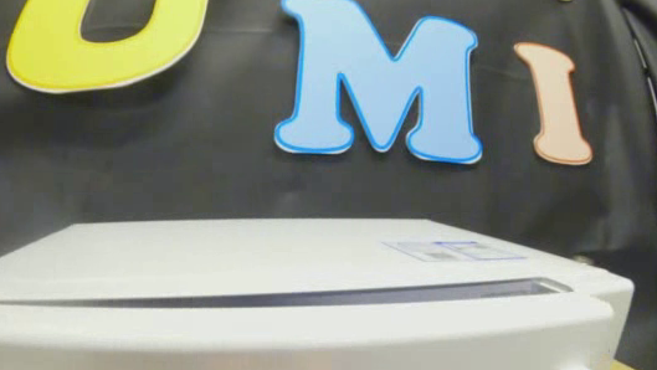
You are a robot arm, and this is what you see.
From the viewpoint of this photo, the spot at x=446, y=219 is 62.4 centimetres away.
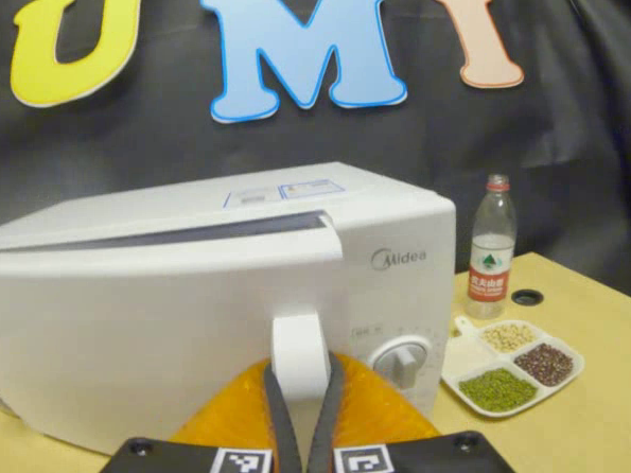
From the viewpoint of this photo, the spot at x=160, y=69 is 47.1 centimetres away.
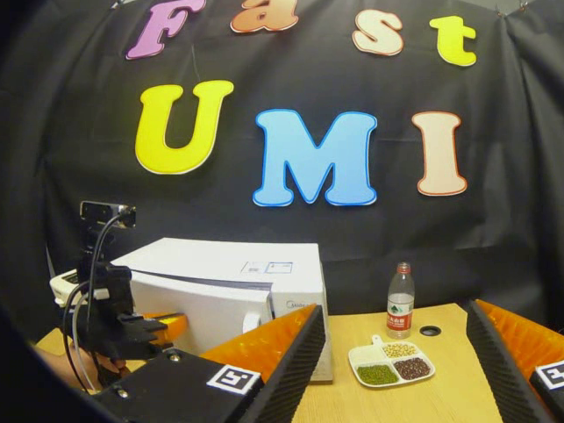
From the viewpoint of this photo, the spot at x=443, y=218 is 75.6 centimetres away.
